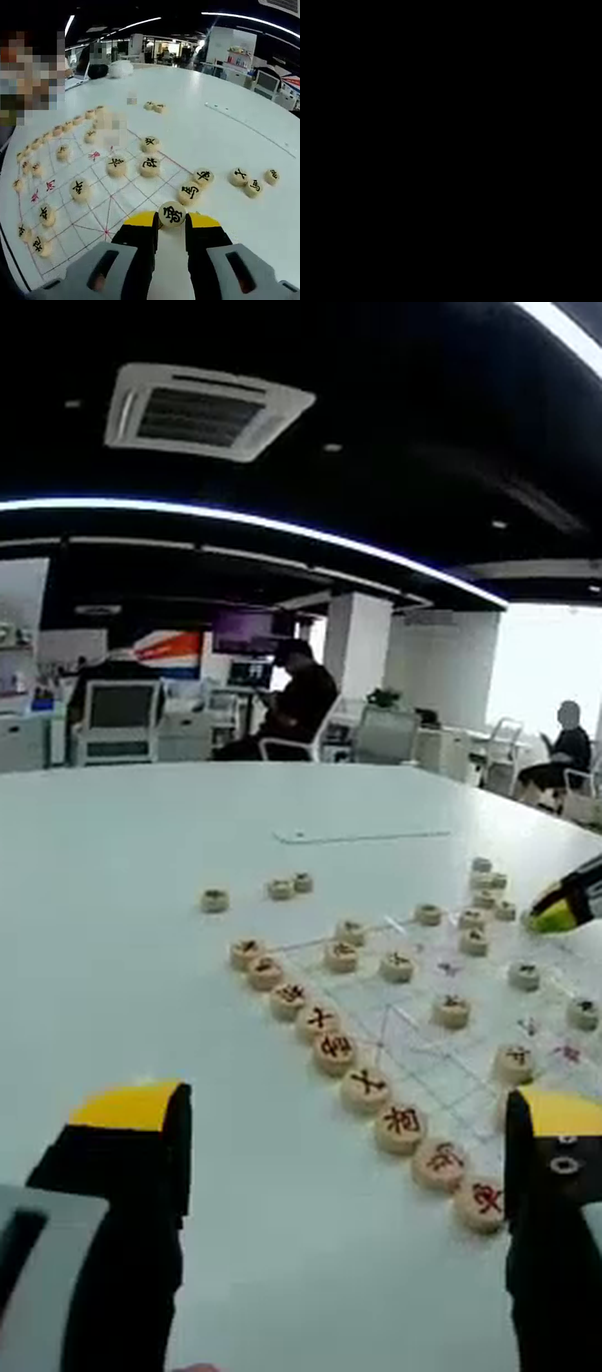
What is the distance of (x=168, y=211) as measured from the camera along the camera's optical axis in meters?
0.108

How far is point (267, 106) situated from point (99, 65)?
92.6 centimetres

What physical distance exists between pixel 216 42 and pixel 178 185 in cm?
491.4

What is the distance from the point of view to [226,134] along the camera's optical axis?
0.223 metres

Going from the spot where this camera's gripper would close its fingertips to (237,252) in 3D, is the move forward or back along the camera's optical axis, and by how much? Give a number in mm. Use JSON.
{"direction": "back", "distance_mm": 84}

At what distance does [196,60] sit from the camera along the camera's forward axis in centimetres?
372.3

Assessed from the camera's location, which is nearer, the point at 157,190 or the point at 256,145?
the point at 157,190

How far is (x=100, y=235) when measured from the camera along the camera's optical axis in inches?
4.17

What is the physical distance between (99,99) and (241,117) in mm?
422

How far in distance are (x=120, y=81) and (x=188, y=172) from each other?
53.9cm

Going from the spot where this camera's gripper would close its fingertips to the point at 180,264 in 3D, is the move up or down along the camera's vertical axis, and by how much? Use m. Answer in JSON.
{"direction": "down", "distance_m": 0.047}

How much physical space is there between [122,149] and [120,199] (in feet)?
0.271

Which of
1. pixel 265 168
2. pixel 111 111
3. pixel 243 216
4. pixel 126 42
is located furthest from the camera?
pixel 126 42

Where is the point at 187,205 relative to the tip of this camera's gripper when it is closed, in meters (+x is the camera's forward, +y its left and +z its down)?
(0.004, -0.006, 0.004)

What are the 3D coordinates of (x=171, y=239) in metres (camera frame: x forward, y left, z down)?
(0.103, -0.016, 0.085)

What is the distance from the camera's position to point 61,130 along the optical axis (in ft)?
0.792

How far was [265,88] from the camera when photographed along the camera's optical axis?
1423 millimetres

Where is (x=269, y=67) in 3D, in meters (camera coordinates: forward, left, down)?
(1.168, -1.902, -1.423)

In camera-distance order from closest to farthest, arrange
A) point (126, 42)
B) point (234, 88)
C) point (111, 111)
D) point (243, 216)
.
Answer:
point (243, 216)
point (111, 111)
point (234, 88)
point (126, 42)

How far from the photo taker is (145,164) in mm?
161

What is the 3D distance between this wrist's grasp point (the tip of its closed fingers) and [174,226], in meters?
0.025

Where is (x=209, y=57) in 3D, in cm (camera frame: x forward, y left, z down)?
(330.6, -182.8, -313.4)

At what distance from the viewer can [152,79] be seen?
550 millimetres

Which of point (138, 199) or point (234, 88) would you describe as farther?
point (234, 88)

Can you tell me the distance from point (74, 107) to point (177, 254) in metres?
0.427

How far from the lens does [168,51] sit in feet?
13.575

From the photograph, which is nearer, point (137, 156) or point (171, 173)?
point (171, 173)
